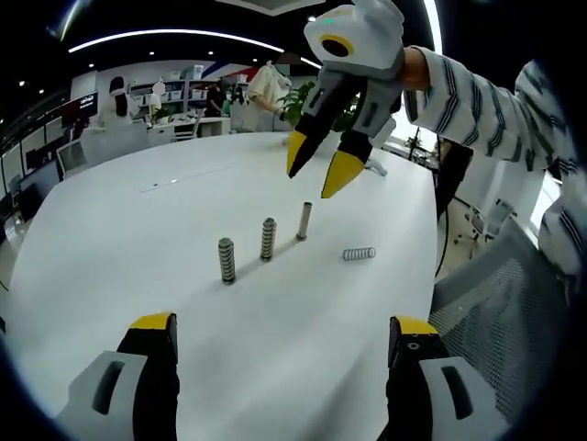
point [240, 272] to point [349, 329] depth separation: 2 inches.
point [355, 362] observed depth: 6 inches.
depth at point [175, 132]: 97 inches.
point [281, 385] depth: 5 inches.
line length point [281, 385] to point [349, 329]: 4 inches.
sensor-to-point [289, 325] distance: 7 inches.
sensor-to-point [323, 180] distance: 21 inches.
